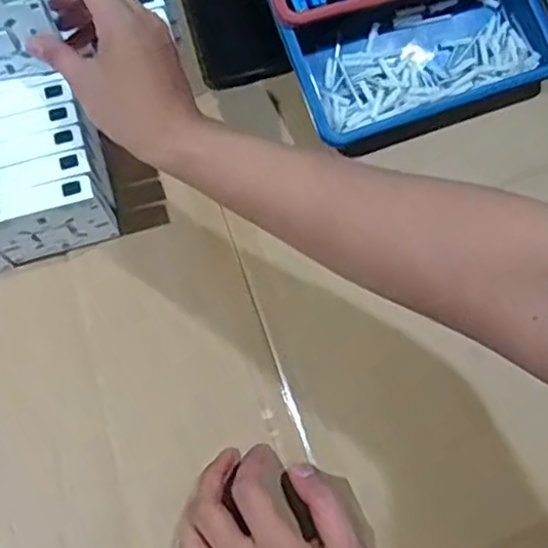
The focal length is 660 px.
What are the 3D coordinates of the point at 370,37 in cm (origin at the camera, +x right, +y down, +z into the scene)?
(9.1, -22.2, 58.5)

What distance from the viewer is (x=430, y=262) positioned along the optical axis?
375mm

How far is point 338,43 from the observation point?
586 mm

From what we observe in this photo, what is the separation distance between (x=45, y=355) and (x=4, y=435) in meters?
0.064

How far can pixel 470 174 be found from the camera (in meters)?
0.670

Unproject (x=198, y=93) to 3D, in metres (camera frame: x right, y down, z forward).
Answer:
(-0.070, -0.170, 0.602)

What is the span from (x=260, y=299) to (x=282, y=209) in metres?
0.152

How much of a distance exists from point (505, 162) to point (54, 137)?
434mm

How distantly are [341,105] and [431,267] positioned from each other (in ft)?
0.831

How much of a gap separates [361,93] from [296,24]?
8.7cm

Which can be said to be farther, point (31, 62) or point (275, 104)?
point (275, 104)

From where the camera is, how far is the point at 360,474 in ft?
1.678

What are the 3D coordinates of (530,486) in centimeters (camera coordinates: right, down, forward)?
(19.4, 15.7, 51.0)

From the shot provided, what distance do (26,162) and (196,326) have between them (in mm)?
183

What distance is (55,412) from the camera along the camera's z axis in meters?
0.547

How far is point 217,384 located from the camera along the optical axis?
21.22 inches

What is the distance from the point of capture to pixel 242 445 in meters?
0.526

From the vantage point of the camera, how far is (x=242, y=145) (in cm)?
41.2

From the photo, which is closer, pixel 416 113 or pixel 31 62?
pixel 31 62

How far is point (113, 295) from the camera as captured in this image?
55.9 centimetres
